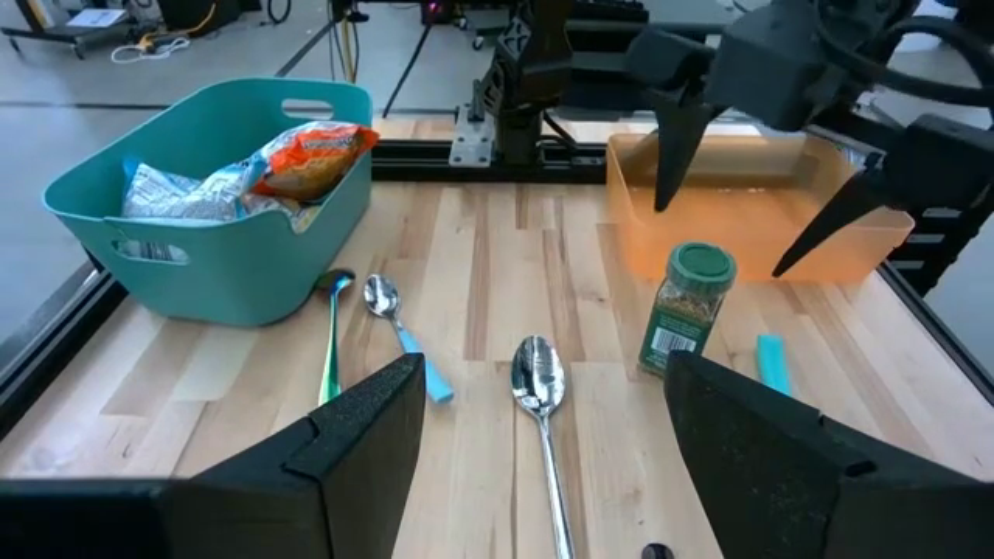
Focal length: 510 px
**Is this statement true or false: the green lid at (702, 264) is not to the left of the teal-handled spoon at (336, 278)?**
True.

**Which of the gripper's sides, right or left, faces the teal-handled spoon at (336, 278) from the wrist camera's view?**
Left.

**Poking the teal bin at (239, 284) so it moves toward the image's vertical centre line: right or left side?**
Left.

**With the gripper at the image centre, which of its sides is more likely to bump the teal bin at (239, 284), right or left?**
Left.

